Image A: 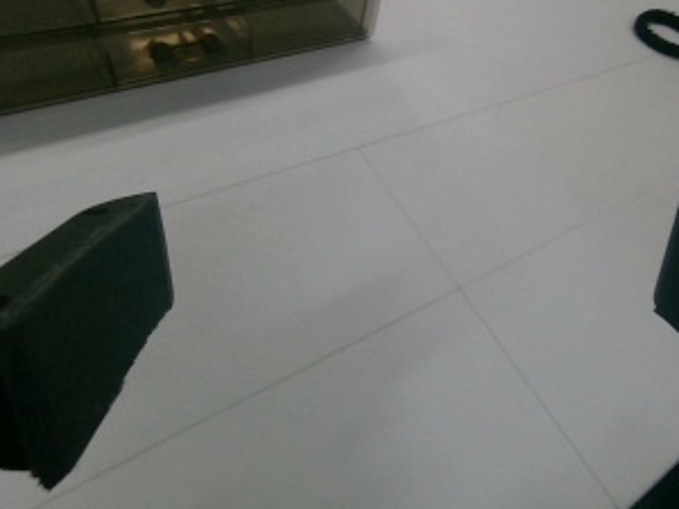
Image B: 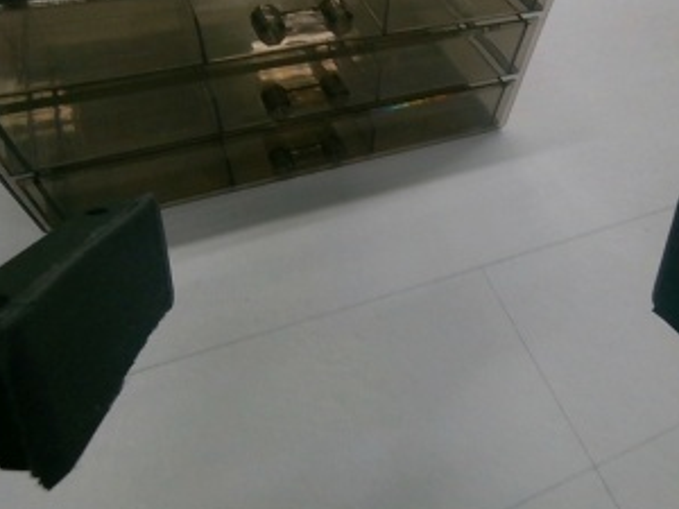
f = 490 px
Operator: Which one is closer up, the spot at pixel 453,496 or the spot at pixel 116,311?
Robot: the spot at pixel 116,311
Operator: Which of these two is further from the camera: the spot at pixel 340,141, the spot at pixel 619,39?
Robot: the spot at pixel 619,39
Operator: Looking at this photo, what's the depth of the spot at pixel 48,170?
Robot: 19.8 cm
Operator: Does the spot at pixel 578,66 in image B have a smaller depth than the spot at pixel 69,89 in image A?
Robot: nope
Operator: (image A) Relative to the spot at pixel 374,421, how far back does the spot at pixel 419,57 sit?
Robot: 12.2 cm
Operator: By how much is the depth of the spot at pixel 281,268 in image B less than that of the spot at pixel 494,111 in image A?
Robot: 6.9 cm
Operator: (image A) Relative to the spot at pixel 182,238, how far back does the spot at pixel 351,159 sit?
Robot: 3.8 cm
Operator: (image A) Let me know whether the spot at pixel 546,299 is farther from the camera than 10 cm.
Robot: yep
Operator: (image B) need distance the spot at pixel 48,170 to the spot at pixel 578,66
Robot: 30.3 cm
